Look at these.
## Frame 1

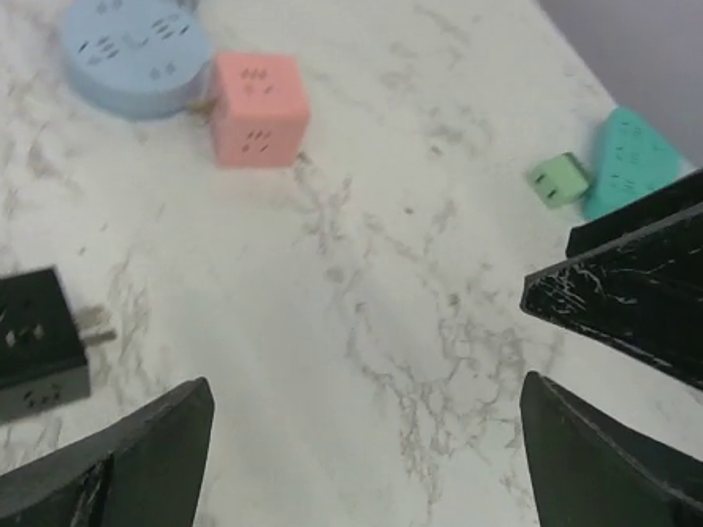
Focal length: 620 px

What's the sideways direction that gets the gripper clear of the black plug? right
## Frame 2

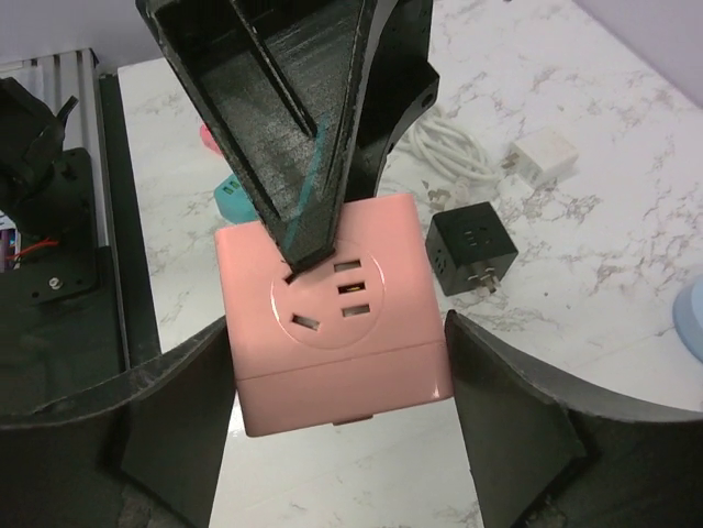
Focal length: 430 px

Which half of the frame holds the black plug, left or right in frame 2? right
